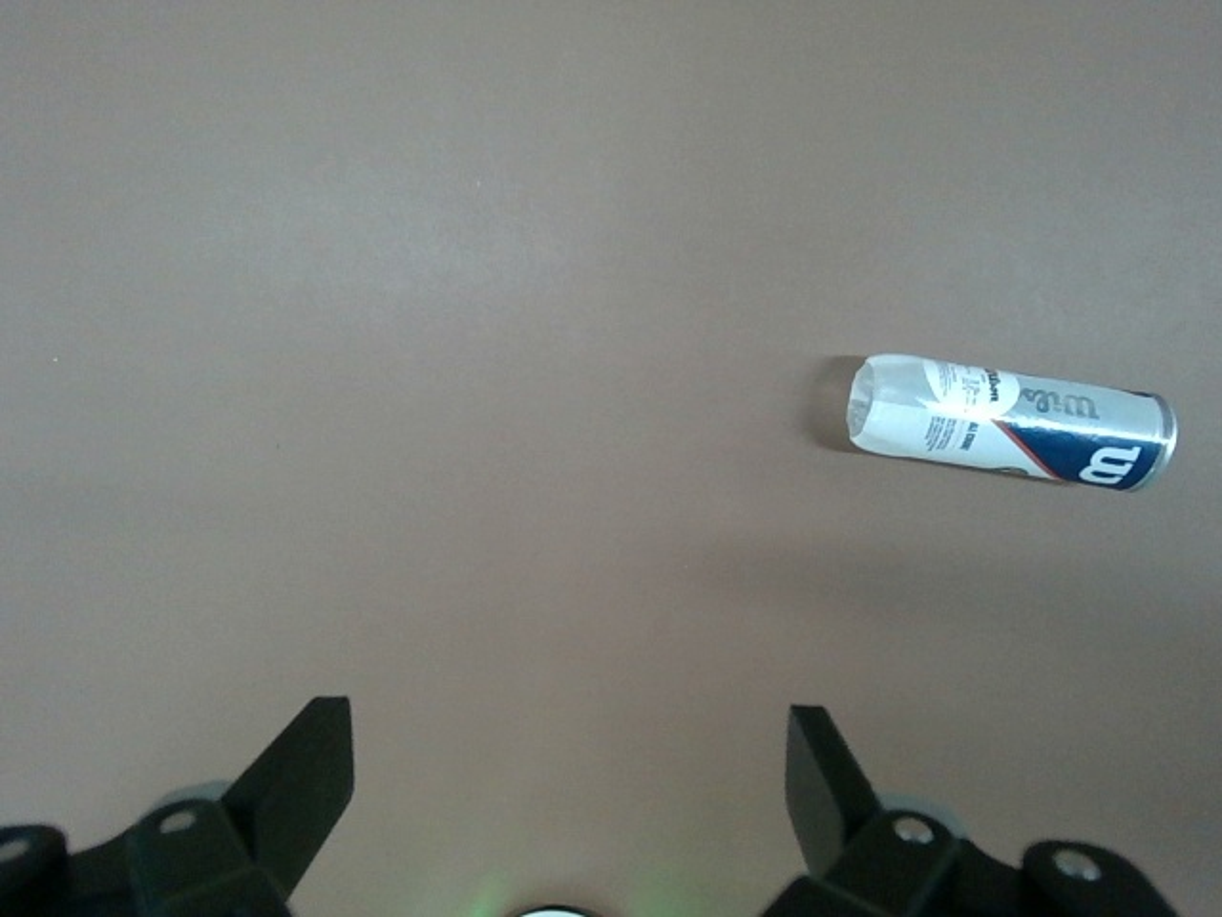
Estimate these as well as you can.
length estimate for the can = 0.227 m
required jaw opening for the can = 0.069 m
